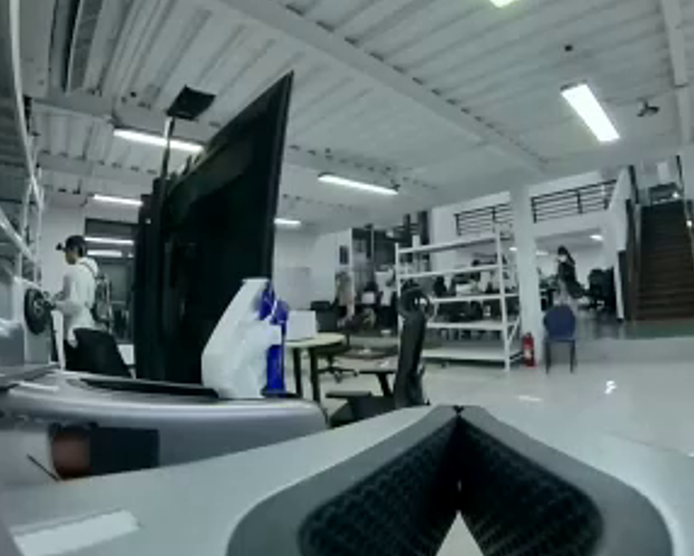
Operator: depth from camera for the spot at pixel (605, 149)
Robot: 2.89 m
Operator: how far between the spot at pixel (598, 103) and the spot at pixel (314, 253)
Robot: 3.10 m
Operator: The spot at pixel (442, 127) and the spot at pixel (343, 25): which is further from the camera?
Robot: the spot at pixel (442, 127)
Operator: does the spot at pixel (632, 394) sit closer to the lens than the spot at pixel (549, 319) does
(Y/N)
Robot: Y
Operator: how far is the spot at pixel (343, 25) from the spot at pixel (605, 149) in real life
Robot: 2.80 m
